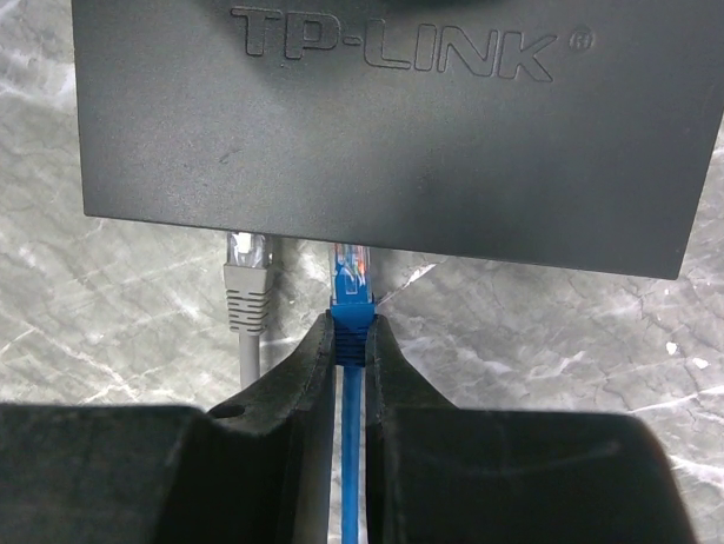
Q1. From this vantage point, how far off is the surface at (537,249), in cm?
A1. ~11.8 cm

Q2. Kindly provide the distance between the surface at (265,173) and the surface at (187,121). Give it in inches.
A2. ~0.9 in

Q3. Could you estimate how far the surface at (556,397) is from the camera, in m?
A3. ~0.154 m

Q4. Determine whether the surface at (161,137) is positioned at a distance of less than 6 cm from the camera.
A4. no

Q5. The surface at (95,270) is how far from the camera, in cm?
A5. ~15.8 cm

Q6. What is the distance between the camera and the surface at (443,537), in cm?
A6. ~2.9 cm

